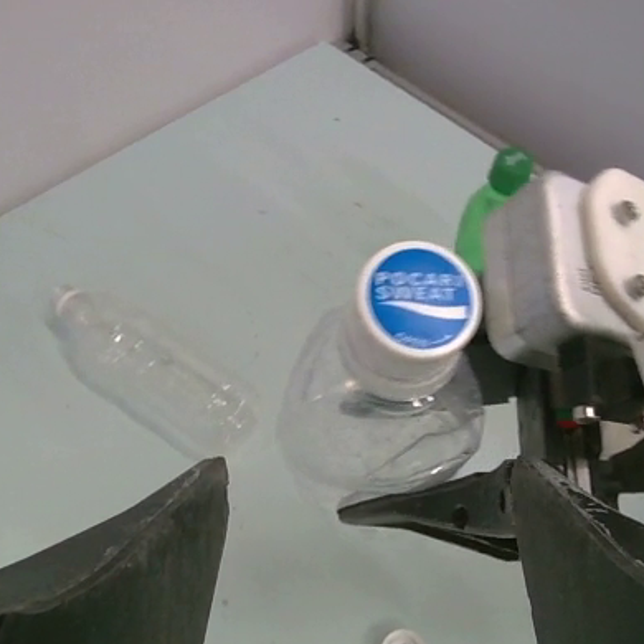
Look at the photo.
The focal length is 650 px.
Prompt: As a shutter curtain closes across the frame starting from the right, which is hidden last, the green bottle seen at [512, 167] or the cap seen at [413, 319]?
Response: The cap.

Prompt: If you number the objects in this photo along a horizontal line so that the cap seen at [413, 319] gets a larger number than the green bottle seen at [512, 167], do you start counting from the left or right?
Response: Right.

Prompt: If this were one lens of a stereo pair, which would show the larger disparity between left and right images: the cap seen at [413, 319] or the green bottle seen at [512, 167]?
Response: The cap.

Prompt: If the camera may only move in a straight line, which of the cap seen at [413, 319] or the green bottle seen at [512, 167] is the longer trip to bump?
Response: The green bottle.

